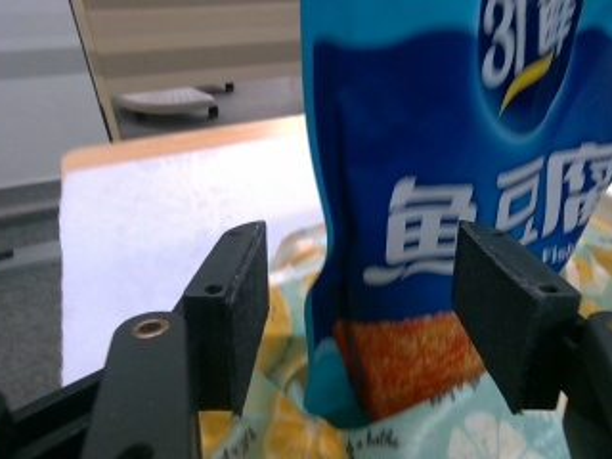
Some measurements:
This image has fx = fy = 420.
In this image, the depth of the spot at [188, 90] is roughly 77 inches.
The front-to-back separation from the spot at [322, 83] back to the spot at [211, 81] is 54 inches.
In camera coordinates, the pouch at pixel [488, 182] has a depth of 6 inches.
